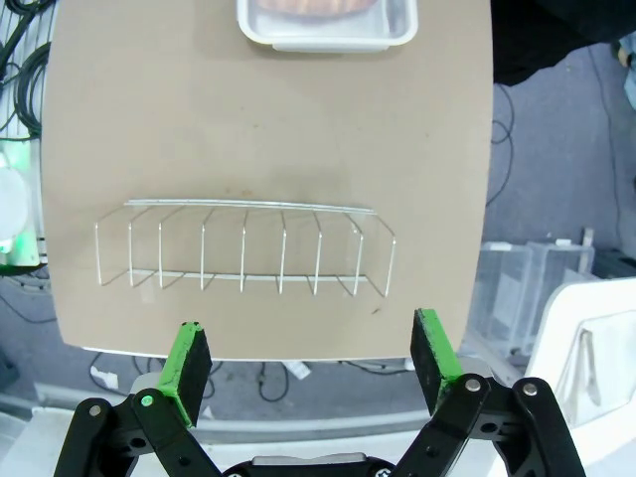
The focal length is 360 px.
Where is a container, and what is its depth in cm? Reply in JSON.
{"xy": [379, 25], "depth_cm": 38.3}
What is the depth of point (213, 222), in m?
0.417
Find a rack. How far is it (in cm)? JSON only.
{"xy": [359, 248], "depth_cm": 44.6}
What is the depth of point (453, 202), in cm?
44.8
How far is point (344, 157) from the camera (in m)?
0.418
